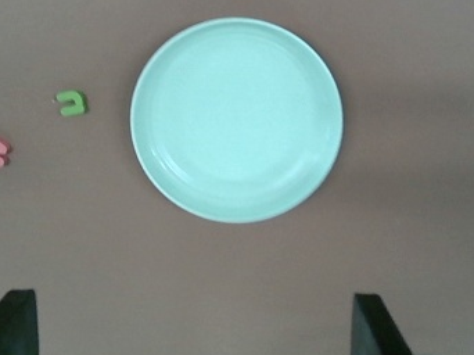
which direction should the robot hand go, and how much, to face the green plate at x=234, y=119 straight on
Answer: Right by 1.4 centimetres; up by 0.9 centimetres.
How far forward until the jaws are level with the green plate at x=234, y=119?
Answer: 36.1 centimetres.
